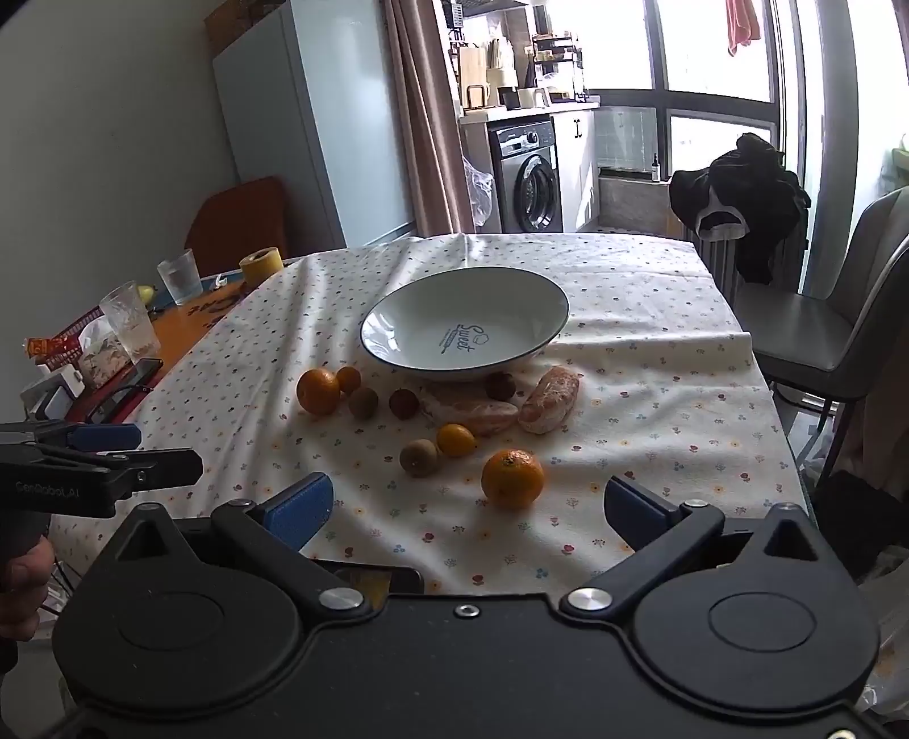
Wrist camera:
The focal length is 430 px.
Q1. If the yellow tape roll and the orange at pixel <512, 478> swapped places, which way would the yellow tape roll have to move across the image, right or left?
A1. right

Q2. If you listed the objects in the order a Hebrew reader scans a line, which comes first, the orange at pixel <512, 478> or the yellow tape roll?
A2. the orange

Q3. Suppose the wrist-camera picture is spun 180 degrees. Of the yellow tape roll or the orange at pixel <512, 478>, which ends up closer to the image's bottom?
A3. the yellow tape roll

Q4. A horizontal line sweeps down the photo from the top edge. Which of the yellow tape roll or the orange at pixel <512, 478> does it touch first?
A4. the yellow tape roll

